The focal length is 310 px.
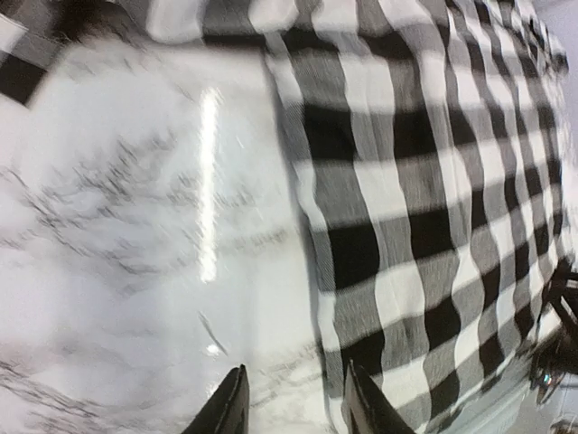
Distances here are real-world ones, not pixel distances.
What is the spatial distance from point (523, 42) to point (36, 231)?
60.9cm

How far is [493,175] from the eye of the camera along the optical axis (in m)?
0.261

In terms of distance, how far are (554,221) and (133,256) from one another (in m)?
0.509

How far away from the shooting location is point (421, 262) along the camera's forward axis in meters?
0.212

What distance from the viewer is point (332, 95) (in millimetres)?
177

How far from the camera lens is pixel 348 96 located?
18.4cm

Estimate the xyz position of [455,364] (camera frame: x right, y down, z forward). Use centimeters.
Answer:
(14.5, 12.8, 22.8)

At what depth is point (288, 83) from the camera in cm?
16.4

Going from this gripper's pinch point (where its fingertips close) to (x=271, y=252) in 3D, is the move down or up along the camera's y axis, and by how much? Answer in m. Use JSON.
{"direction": "up", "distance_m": 0.036}

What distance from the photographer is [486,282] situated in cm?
24.9

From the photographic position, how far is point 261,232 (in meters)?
0.175

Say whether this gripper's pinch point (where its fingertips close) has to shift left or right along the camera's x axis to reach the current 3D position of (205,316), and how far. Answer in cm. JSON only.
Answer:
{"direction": "left", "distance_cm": 5.0}

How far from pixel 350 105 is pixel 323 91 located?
2.2 centimetres

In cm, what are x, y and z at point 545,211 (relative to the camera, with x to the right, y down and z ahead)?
(34.8, -1.6, 32.3)

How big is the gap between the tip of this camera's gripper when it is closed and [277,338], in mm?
85

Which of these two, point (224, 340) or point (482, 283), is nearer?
point (224, 340)

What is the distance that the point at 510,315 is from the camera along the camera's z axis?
272 mm

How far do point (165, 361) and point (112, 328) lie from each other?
1.37 inches

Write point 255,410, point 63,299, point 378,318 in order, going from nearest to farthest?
point 63,299 → point 255,410 → point 378,318

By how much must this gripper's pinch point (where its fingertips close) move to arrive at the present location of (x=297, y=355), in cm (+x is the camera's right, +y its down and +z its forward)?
(0.1, 3.0, 8.7)

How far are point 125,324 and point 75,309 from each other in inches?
1.16

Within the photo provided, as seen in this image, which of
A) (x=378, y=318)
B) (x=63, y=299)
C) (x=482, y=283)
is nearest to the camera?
(x=63, y=299)

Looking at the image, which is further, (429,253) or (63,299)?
(429,253)

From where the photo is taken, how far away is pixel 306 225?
0.611 feet

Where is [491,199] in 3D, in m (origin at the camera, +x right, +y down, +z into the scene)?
(0.195, -0.023, 0.258)

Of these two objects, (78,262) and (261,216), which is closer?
(78,262)

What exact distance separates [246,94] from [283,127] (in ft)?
0.102
